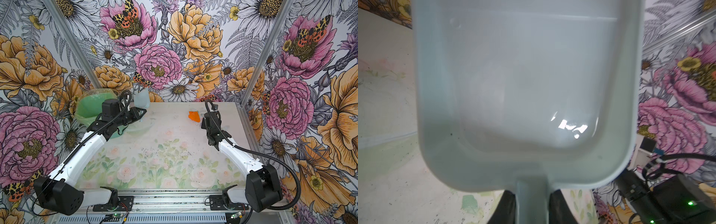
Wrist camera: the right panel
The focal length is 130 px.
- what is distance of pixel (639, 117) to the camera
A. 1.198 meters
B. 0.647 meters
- B
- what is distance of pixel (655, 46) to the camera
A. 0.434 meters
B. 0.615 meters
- B
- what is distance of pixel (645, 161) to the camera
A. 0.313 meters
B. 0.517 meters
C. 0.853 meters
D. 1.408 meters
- A
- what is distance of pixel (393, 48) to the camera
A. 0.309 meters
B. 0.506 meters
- A
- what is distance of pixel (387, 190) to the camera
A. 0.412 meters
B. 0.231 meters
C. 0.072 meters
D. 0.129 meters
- B
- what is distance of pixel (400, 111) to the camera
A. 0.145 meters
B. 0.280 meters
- B
